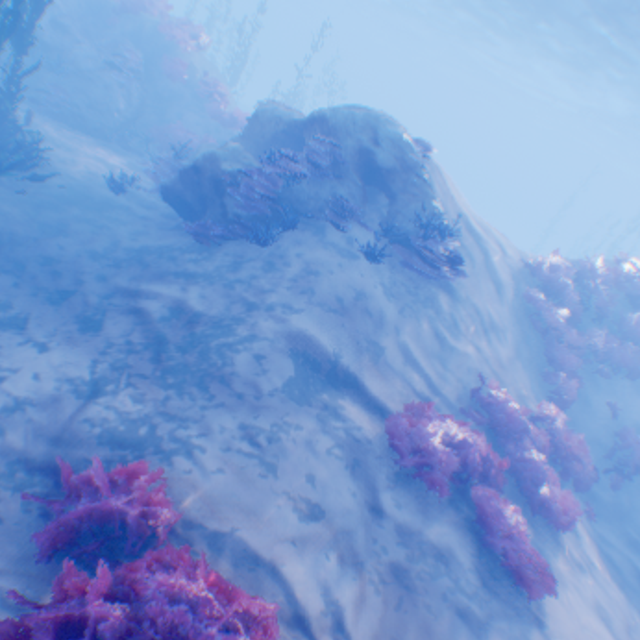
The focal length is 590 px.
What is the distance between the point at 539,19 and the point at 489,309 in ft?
85.9

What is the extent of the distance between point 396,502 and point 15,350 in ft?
19.9

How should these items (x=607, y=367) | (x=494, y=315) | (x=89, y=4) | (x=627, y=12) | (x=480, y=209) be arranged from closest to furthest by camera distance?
1. (x=494, y=315)
2. (x=607, y=367)
3. (x=89, y=4)
4. (x=627, y=12)
5. (x=480, y=209)

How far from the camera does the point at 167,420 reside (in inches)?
325

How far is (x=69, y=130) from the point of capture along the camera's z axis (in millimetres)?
18833

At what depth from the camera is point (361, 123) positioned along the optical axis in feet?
43.2

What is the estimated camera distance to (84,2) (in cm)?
2229

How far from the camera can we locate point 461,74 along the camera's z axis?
72635mm

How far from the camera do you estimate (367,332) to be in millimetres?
10666

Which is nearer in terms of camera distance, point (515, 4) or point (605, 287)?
point (605, 287)

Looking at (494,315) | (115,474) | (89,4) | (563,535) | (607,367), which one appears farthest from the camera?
(89,4)

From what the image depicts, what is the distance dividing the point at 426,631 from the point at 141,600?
3.69 meters

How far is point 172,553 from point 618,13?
94.7 feet

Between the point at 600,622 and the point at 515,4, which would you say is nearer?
the point at 600,622

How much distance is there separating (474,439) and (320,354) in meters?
2.84

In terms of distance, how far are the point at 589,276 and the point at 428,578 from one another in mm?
12257

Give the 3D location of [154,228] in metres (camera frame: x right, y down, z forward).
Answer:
(-3.59, -1.96, 12.83)

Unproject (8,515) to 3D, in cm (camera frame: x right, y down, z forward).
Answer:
(-353, 222, 659)

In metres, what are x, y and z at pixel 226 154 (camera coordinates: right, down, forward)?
(-1.96, -3.45, 12.48)

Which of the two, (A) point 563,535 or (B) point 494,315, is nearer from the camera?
(A) point 563,535

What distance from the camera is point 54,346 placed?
29.6ft

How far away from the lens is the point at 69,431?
25.7 ft

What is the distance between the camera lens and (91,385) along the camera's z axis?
28.2 ft
